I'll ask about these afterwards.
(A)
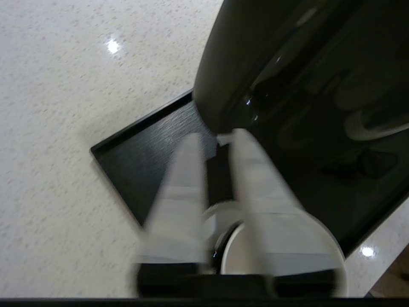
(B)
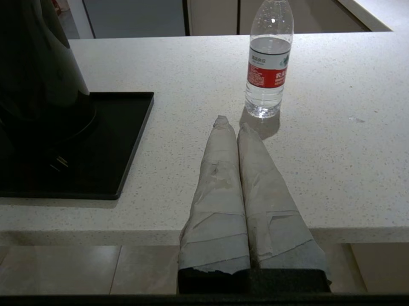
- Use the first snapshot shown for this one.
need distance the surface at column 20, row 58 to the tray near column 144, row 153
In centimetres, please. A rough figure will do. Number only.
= 19
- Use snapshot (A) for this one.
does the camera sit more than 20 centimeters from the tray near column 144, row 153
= yep
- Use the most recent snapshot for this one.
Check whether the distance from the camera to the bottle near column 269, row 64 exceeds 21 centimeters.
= yep
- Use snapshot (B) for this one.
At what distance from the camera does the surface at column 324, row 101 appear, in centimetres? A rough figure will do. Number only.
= 49
